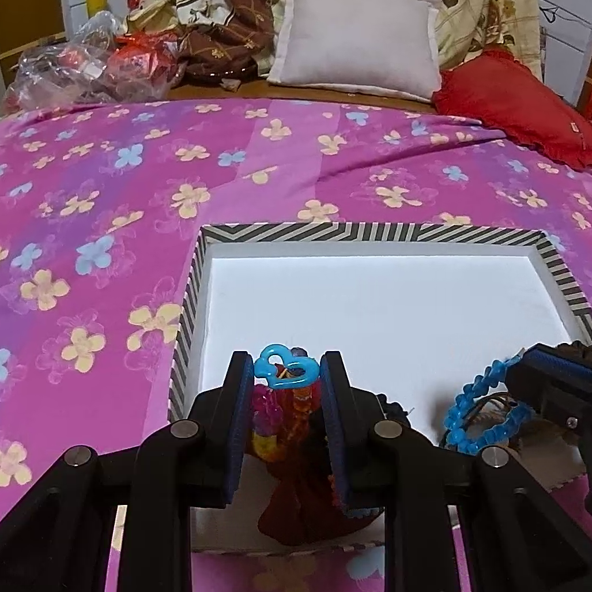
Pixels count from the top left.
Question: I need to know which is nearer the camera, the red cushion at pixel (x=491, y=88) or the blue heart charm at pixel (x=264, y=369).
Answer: the blue heart charm

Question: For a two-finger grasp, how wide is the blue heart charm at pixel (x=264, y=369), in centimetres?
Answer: 1.4 cm

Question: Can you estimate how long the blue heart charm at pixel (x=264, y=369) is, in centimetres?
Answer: 2.2 cm

